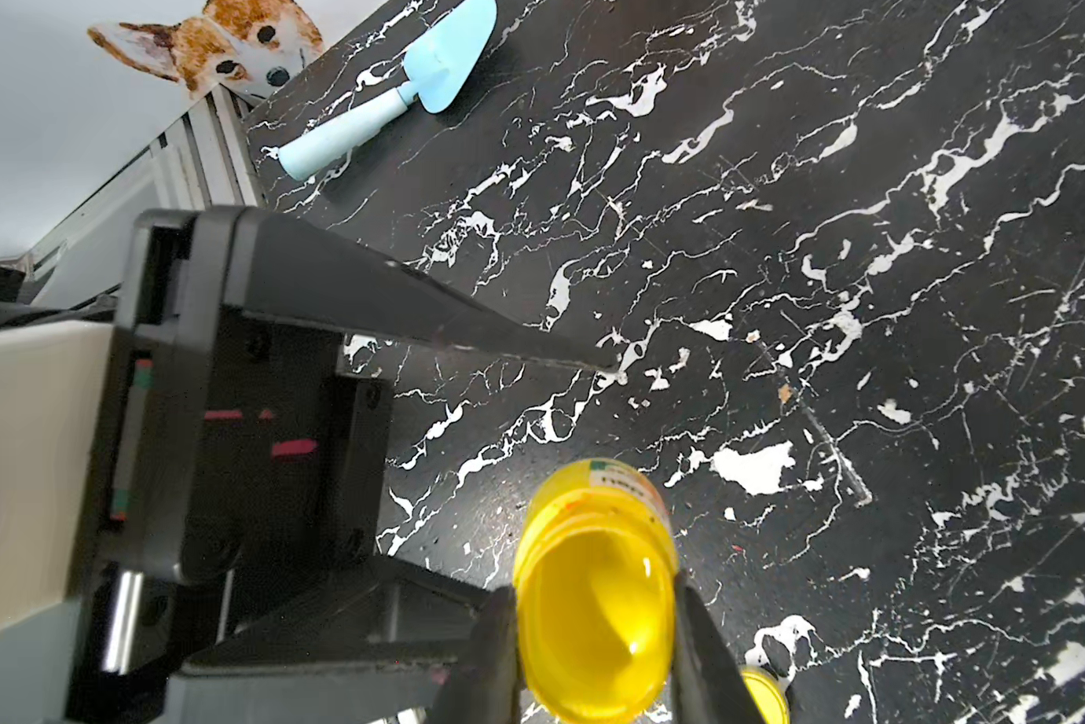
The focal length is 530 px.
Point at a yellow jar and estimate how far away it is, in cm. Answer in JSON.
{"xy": [597, 557], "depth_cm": 9.1}
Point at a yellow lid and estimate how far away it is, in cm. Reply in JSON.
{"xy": [770, 689], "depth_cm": 24.2}
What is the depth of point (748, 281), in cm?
30.2
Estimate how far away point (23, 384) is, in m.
0.09
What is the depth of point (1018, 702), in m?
0.22
